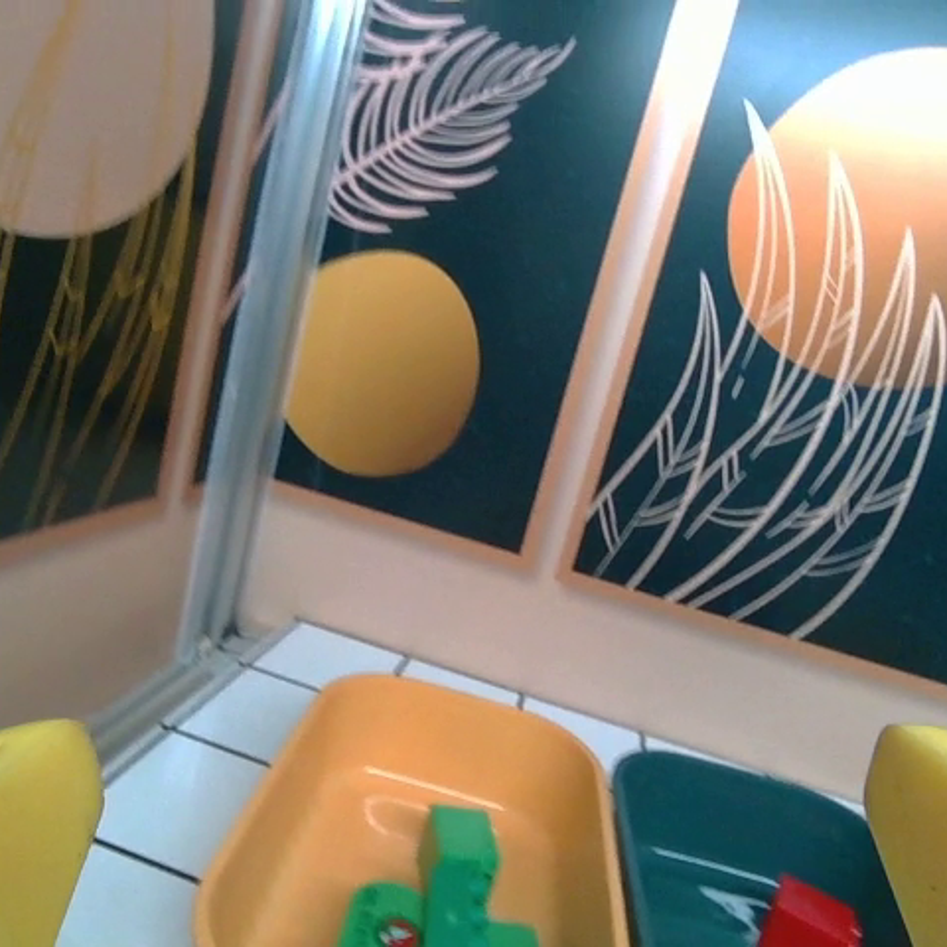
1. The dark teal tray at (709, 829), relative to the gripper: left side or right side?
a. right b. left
a
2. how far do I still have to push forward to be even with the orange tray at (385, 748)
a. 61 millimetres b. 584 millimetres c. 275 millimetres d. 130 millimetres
c
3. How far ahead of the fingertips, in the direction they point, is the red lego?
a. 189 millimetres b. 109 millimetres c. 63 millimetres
a
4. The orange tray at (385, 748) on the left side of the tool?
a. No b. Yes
b
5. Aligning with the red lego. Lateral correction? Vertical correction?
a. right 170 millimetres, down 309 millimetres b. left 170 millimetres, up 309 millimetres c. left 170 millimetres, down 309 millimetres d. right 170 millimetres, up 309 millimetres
a
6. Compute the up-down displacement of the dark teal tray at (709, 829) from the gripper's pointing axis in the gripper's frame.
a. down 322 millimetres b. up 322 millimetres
a
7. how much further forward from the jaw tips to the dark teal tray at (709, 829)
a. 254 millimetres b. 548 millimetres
a
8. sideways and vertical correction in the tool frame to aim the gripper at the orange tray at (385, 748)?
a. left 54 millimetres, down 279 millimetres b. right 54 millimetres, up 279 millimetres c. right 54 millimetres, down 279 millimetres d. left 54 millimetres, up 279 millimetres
a
